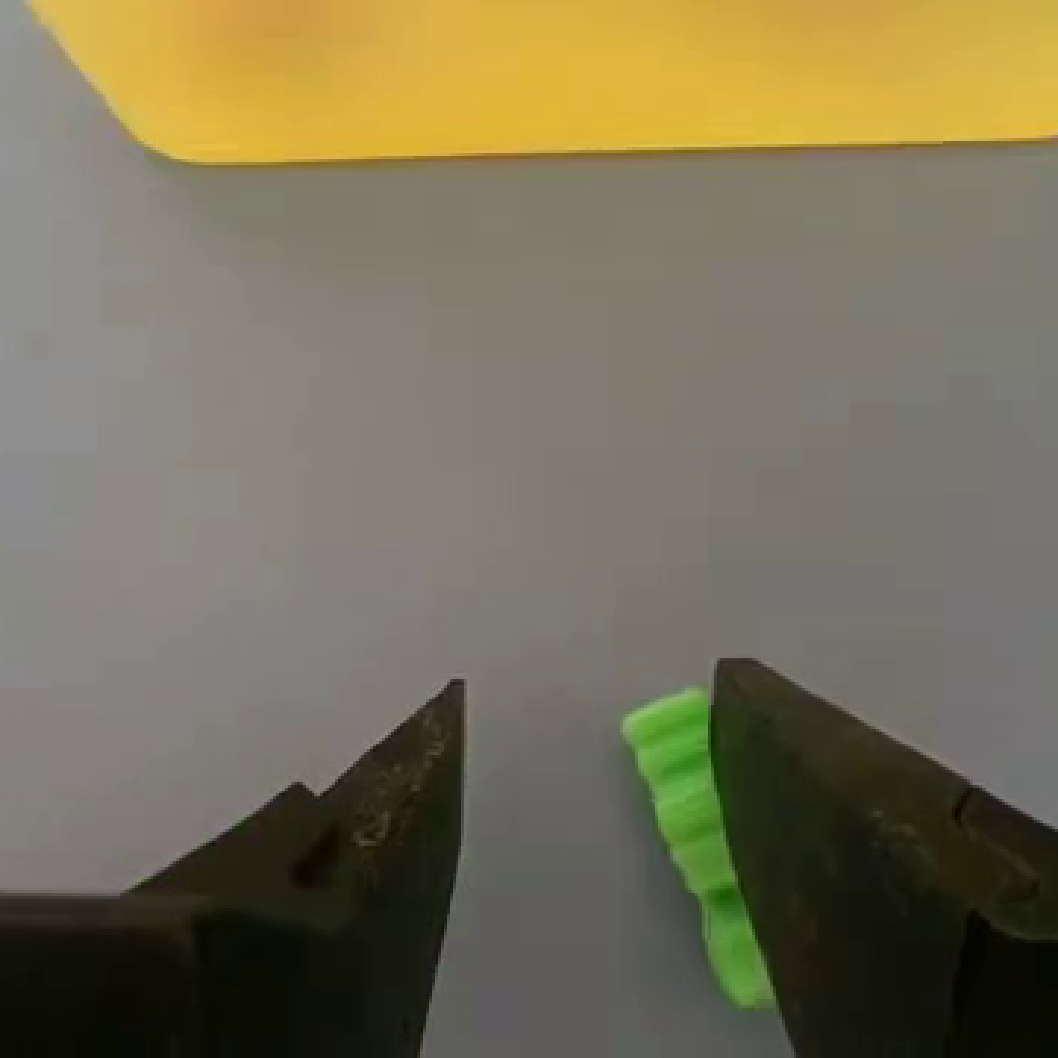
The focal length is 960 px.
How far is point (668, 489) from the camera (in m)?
0.14
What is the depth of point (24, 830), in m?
0.12
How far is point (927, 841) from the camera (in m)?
0.06
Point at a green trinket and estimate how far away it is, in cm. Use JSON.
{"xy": [689, 833], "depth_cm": 11.7}
